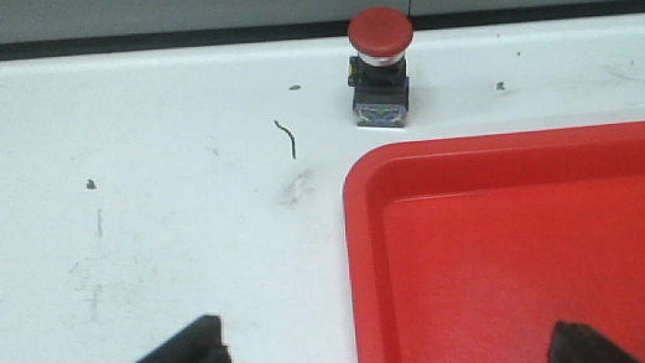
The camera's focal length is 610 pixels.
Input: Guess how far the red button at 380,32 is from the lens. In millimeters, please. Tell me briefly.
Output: Measured from the camera, the red button at 380,32 is 355 millimeters away.
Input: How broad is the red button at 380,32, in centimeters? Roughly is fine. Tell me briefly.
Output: The red button at 380,32 is approximately 4 centimeters in width.
